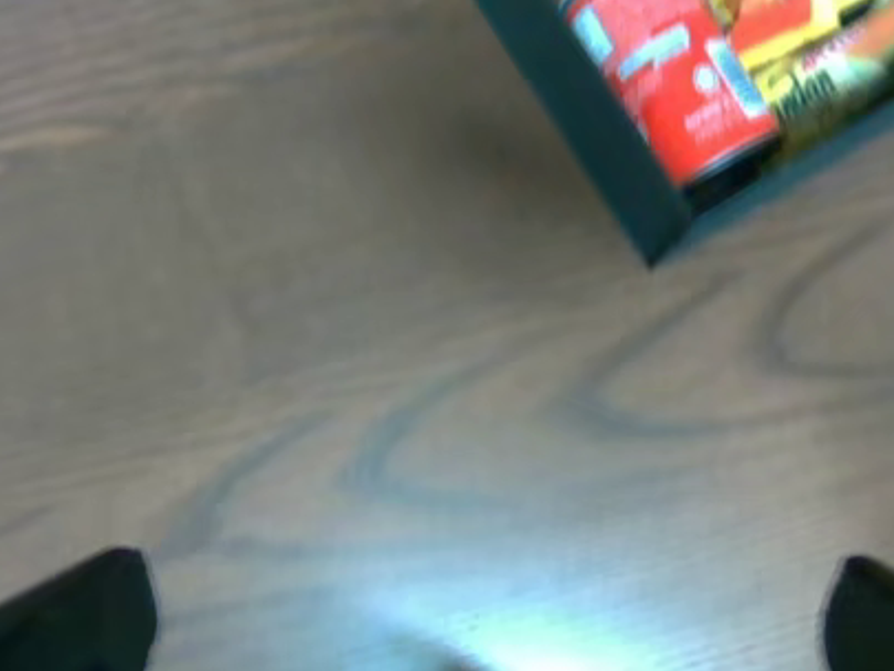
In order to align with the red can, should the arm translate left or right? Tell me briefly.
Right!
Point the gripper at the red can: going by the camera picture, up or down? Answer in a sentence.
Move up in the image.
Please estimate how far the red can lies ahead of the gripper tips along its pointing axis. Answer in centimetres. Tell me briefly.
26.1 cm.
